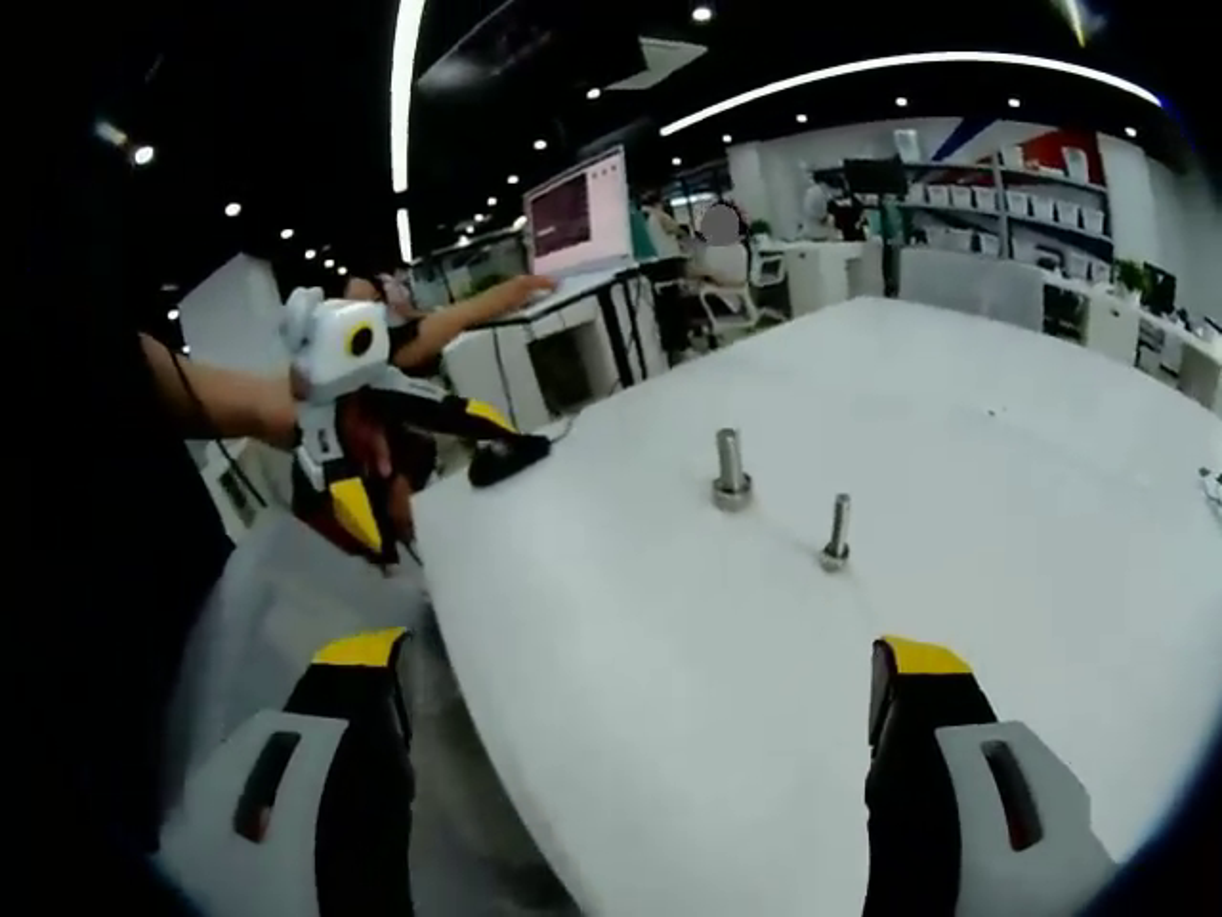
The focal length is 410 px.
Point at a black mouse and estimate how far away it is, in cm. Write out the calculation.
Pixel: (499, 459)
Opposite edges: (468, 474), (543, 436)
Span in the image = √((543 - 468)² + (474 - 436)²) = 84 px
Physical span ≈ 10.6 cm
Distance from the camera = focal length · physical span / span in the image = 410 · 10.6 / 84 = 51.7 cm
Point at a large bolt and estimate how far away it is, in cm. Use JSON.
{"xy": [732, 486], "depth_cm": 32.6}
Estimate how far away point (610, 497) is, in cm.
39.7
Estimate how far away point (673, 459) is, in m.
0.430
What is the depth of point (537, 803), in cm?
16.0
